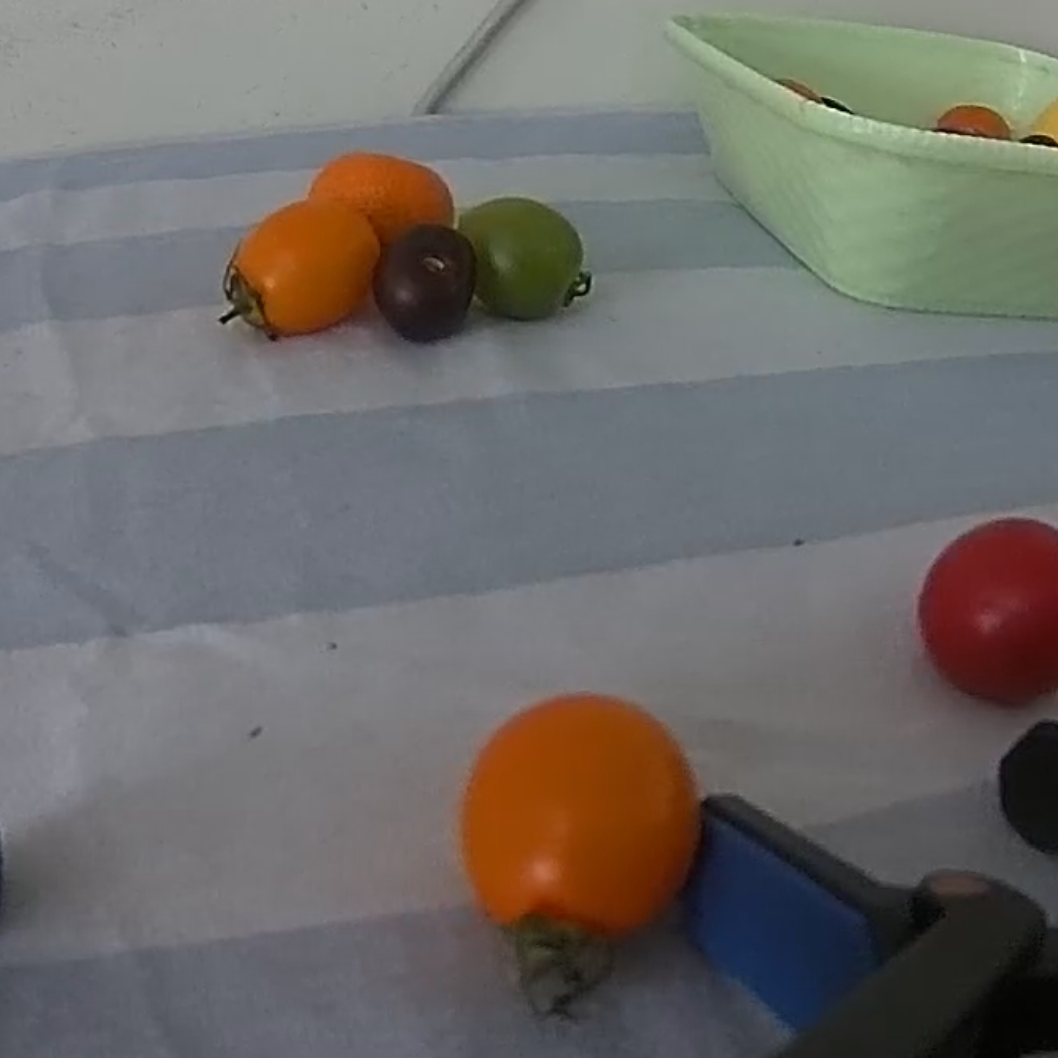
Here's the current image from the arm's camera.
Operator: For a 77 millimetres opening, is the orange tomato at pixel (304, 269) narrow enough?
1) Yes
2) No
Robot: 1)
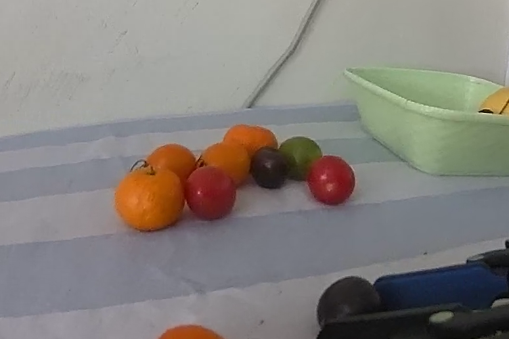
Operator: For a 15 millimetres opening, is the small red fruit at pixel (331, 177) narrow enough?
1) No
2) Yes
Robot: 1)
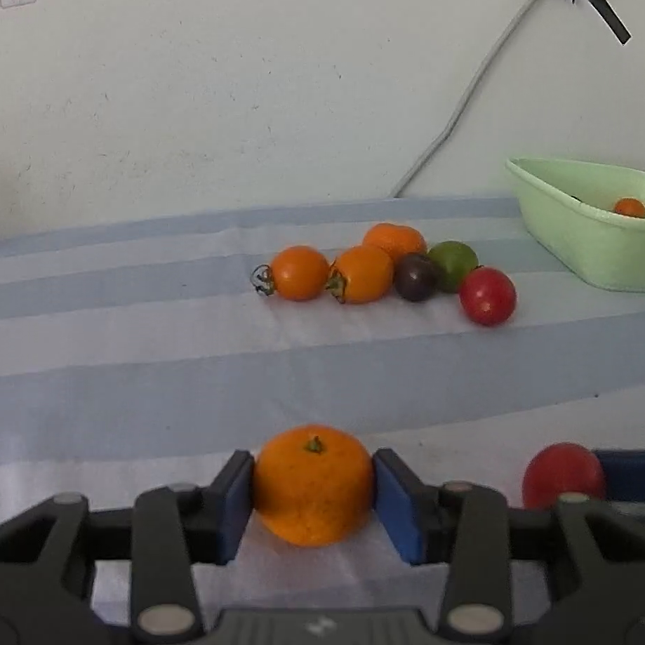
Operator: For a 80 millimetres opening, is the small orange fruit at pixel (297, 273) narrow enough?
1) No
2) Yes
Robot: 2)
